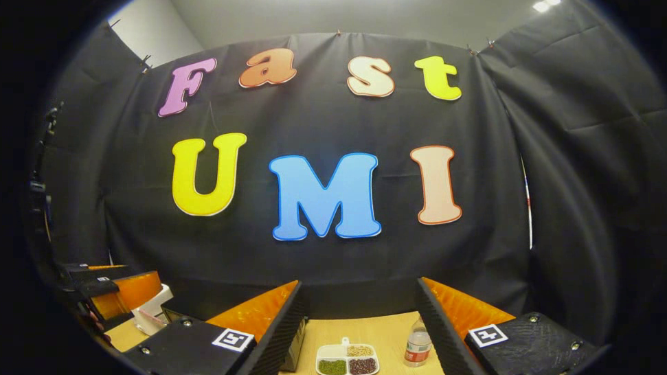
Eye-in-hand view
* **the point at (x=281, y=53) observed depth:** 769mm
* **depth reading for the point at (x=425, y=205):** 667mm
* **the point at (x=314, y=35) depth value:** 804mm
